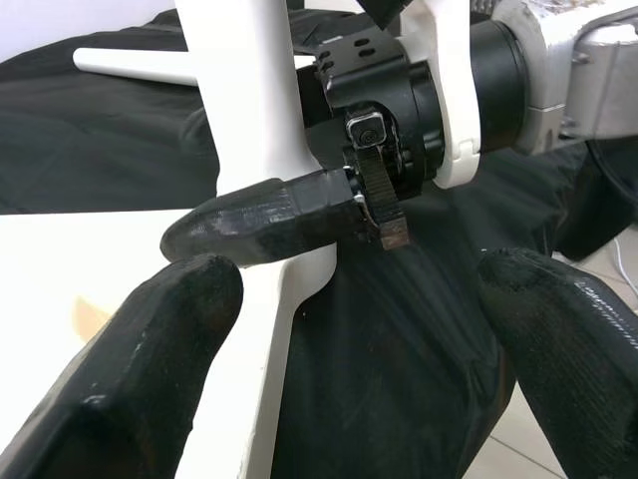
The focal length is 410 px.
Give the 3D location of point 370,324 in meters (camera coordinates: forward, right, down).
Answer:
(0.198, 0.023, 0.042)

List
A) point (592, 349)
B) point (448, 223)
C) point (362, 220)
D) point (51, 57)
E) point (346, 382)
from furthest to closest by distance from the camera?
point (51, 57) → point (448, 223) → point (346, 382) → point (362, 220) → point (592, 349)

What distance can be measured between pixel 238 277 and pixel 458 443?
11.8 centimetres

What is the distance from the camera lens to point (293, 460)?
6.08 inches

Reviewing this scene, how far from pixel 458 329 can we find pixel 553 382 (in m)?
0.126

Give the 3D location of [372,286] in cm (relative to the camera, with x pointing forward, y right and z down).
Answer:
(21.5, 2.6, 2.5)

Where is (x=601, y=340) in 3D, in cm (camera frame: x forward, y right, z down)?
(6.2, 4.3, 1.6)

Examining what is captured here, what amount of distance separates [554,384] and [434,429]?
0.106m

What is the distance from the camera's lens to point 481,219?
0.246 meters

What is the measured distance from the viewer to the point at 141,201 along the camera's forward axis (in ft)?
0.859

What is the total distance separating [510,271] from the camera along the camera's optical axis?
87 millimetres

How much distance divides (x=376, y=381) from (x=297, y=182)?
99mm

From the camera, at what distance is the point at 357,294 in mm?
212

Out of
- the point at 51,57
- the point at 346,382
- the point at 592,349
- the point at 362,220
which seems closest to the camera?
the point at 592,349

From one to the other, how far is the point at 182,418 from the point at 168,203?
0.208 meters

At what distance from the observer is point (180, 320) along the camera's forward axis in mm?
71

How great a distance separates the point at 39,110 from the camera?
1.217 feet

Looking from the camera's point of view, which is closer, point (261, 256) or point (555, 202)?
point (261, 256)

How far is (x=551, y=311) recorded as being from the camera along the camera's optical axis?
0.073 meters

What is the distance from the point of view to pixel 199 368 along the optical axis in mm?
76

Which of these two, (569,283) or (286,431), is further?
(286,431)

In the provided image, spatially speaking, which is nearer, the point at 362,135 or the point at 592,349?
the point at 592,349

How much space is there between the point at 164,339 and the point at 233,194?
74 mm
